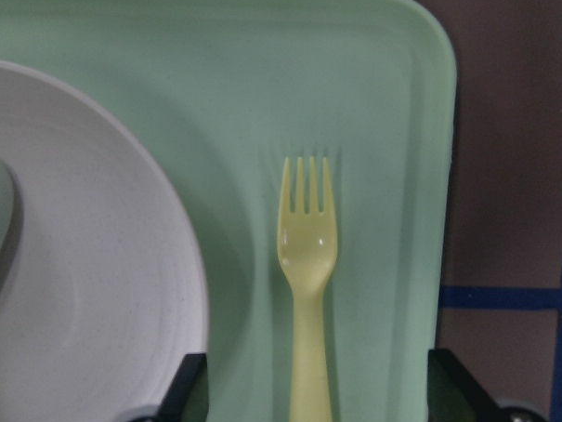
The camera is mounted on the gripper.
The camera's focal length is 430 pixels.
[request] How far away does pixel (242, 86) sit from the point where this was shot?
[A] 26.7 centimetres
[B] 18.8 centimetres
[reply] B
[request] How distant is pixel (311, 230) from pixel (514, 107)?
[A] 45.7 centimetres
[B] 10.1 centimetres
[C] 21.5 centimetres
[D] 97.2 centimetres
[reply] B
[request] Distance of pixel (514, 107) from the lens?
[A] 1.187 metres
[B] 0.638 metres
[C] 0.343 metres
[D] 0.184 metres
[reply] D
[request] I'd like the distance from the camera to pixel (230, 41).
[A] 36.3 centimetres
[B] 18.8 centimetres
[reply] B
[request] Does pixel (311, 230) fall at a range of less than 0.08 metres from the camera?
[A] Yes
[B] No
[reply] B
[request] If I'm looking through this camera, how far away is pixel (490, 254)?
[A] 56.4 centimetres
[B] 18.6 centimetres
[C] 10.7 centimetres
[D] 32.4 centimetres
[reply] B
